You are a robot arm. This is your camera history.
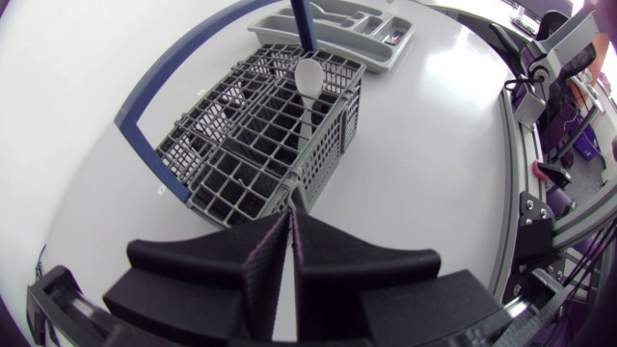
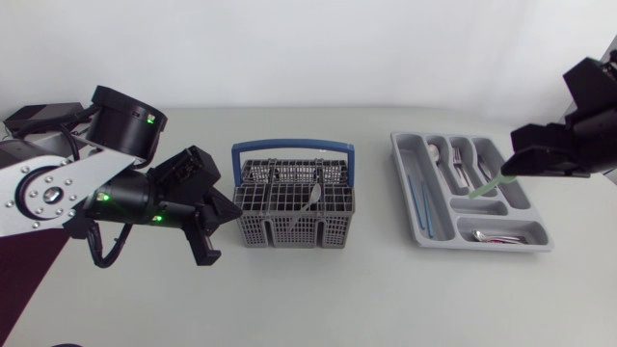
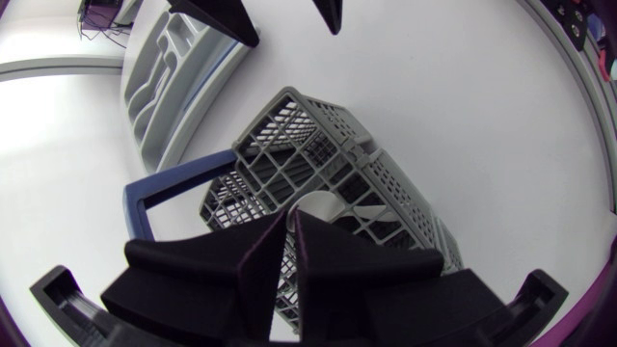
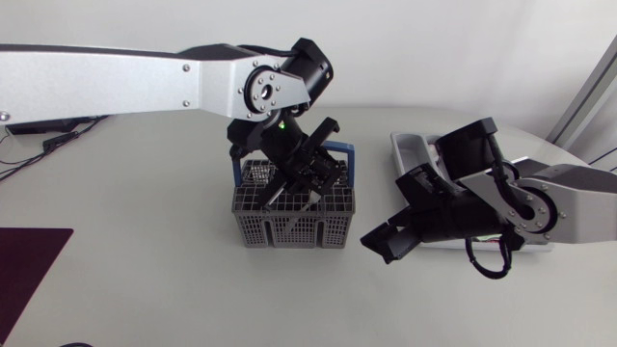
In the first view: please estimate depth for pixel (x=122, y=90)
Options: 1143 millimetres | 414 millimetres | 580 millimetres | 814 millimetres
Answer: 580 millimetres
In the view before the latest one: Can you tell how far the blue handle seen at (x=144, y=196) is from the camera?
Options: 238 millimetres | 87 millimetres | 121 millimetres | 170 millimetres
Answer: 87 millimetres
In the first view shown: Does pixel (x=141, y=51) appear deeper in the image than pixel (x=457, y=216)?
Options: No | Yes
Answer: Yes
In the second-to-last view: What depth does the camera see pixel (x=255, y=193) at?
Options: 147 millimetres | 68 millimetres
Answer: 147 millimetres
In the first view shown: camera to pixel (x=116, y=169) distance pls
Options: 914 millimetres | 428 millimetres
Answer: 428 millimetres
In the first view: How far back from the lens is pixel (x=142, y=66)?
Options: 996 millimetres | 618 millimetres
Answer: 618 millimetres
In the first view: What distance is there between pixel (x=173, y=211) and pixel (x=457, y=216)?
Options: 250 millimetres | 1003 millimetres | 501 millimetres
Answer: 501 millimetres
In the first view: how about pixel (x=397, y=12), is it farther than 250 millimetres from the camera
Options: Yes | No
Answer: Yes
